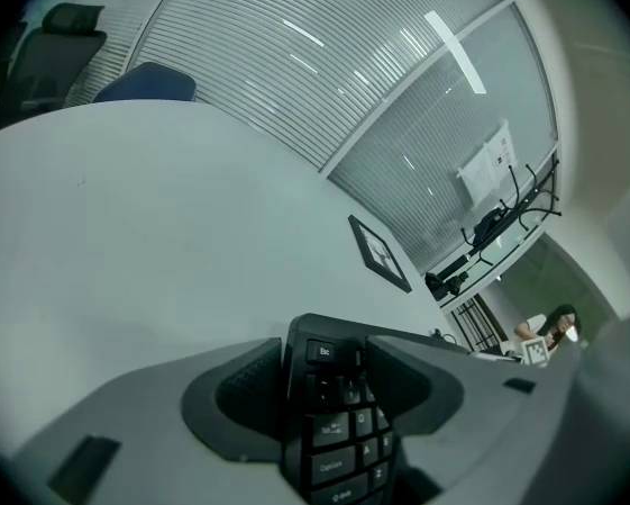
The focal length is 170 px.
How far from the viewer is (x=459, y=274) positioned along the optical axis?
2.287ft

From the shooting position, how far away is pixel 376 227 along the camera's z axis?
638mm

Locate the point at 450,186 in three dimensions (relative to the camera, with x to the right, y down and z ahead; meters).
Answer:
(0.743, -0.366, 0.736)

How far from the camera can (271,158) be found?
392 millimetres

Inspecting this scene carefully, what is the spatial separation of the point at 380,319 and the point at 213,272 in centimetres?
20.2

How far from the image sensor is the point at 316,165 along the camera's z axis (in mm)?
674

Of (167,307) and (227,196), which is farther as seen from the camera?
(227,196)

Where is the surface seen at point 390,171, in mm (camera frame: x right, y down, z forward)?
(351, -381, 705)

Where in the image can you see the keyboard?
[337, 447]

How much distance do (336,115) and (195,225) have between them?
68.3 cm

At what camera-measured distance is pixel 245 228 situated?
0.166 meters

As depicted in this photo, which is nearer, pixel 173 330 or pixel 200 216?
pixel 173 330

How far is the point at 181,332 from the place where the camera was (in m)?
0.075

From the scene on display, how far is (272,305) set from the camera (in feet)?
0.421

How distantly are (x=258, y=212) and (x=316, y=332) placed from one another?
0.527 ft

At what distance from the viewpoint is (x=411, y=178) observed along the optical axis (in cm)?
72.3

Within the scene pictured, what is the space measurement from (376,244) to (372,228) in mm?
154

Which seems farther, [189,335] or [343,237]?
[343,237]
